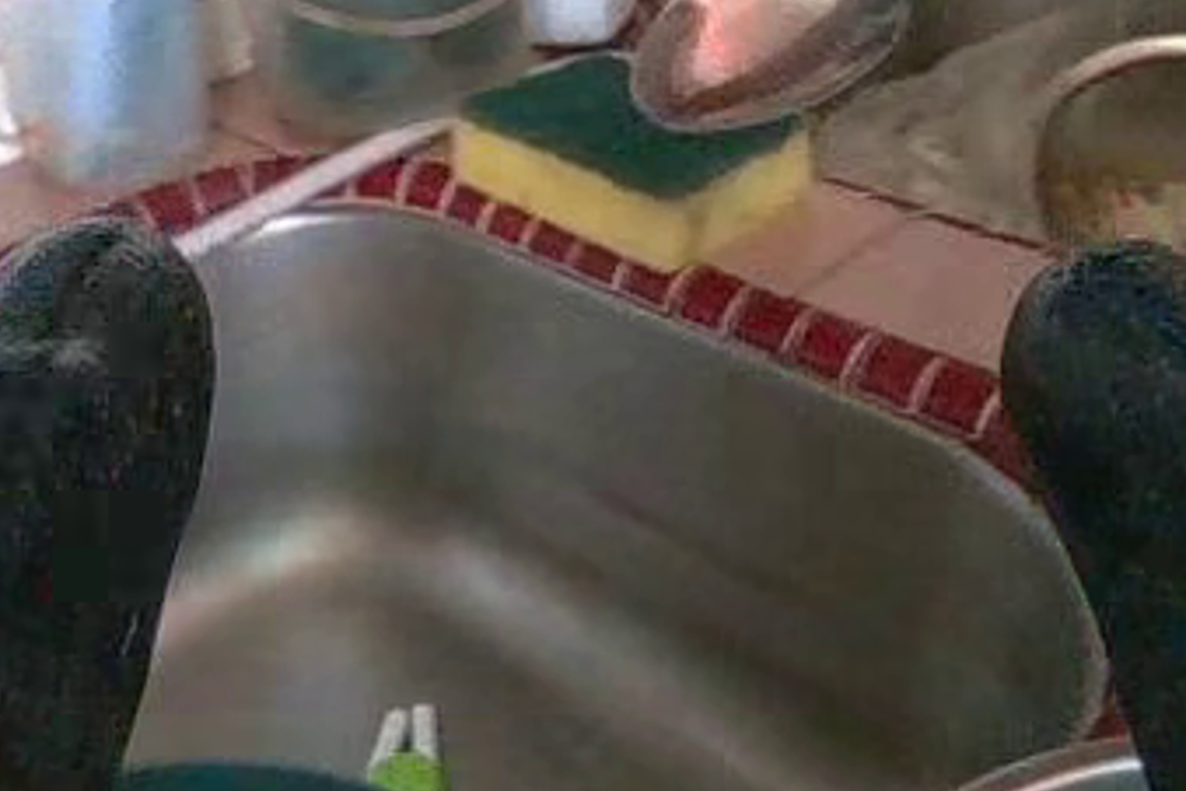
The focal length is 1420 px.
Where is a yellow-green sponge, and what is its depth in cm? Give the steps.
Location: (558, 141)
Endpoints: (467, 102), (778, 212)
Apparent size = √((778 − 467)² + (212 − 102)²) = 330 px
Actual size ≈ 10.5 cm
Distance from the camera = focal length × actual size / apparent size = 1420 × 10.5 / 330 = 45.2 cm
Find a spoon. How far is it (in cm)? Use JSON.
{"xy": [792, 15], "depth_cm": 32.2}
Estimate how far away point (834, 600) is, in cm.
39.0
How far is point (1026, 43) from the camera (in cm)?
72.6
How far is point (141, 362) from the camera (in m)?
0.089
